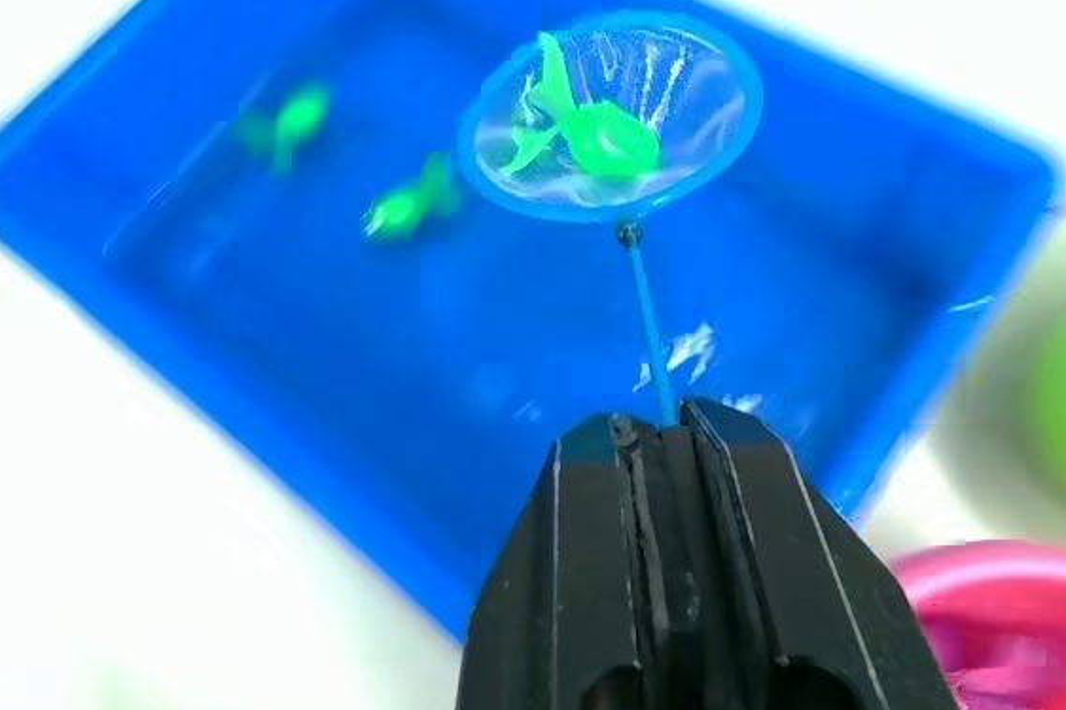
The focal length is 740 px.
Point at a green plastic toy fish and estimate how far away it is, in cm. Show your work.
Position in the image: (612, 146)
Endpoints: (539, 107), (657, 140)
Span in the image = √((657 - 539)² + (140 - 107)²) = 123 px
True span ≈ 3.3 cm
Distance from the camera = focal length × true span / span in the image = 740 × 3.3 / 123 = 19.9 cm
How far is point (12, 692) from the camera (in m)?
0.28
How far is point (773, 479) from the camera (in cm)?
6.9
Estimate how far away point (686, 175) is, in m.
0.19
